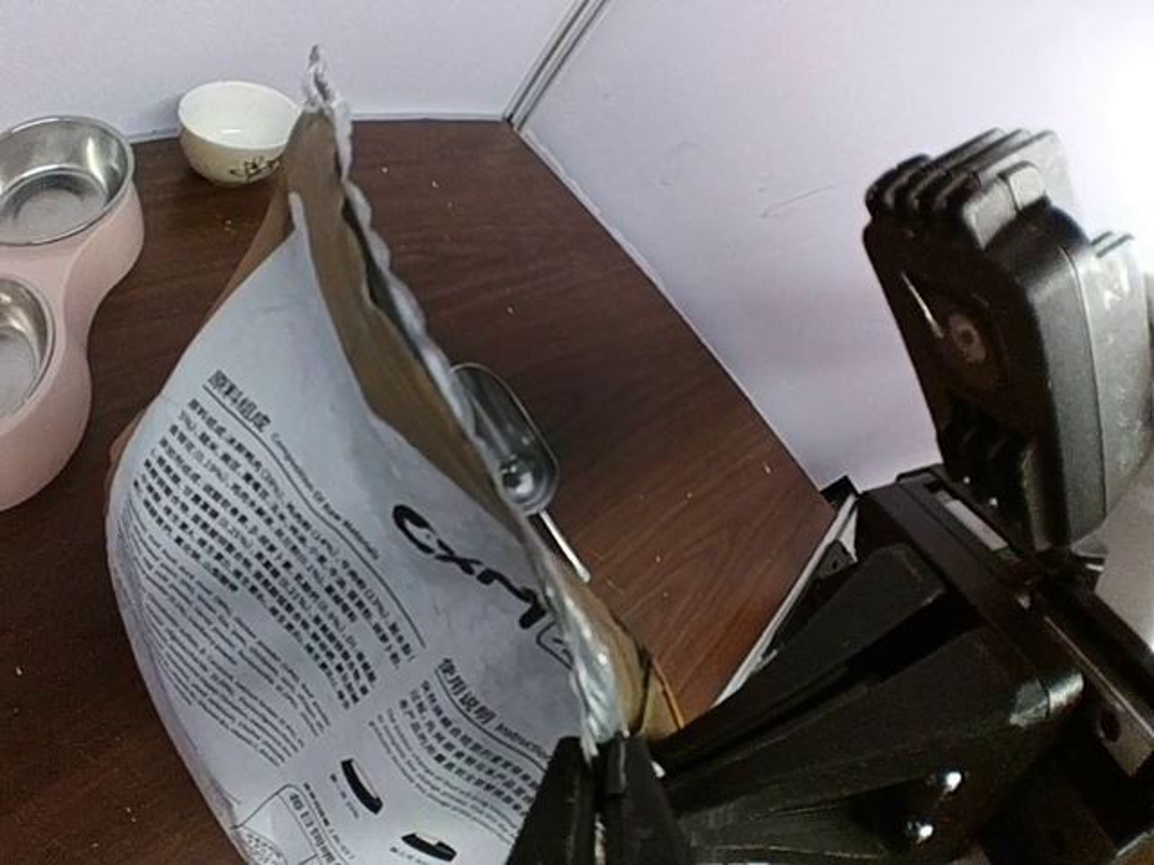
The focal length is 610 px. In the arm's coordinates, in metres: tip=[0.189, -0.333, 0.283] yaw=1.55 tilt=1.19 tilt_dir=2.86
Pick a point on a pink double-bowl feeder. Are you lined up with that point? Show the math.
Pink double-bowl feeder: at (78, 242)
Spot straight below the gripper: (438, 798)
Offset right in the image: about -0.278 m
Offset up in the image: about 0.267 m
Image right, in the arm's axes = (cos(yaw), sin(yaw)) = (cos(1.55), sin(1.55)) = (0.021, 1.000)
Image up, in the arm's axes = (-sin(yaw), cos(yaw)) = (-1.000, 0.021)
Move = offset right * image right + offset up * image up = -0.278 * (0.021, 1.000) + 0.267 * (-1.000, 0.021) = (-0.273, -0.272) m
New position = tip + move = (0.189, -0.333) + (-0.273, -0.272) = (-0.084, -0.605) m
Distance to move = sqrt((-0.273)^2 + (-0.272)^2) = 0.385 m
Lined up (within 0.02 m)? 0.385 >= 0.02, so no
